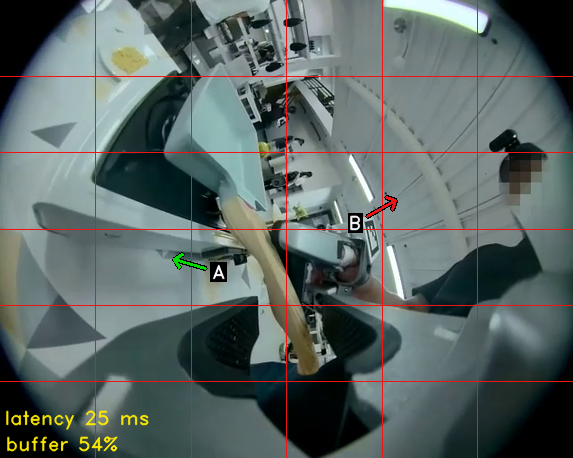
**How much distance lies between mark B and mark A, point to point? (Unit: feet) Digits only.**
10.3

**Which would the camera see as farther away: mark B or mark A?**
mark B

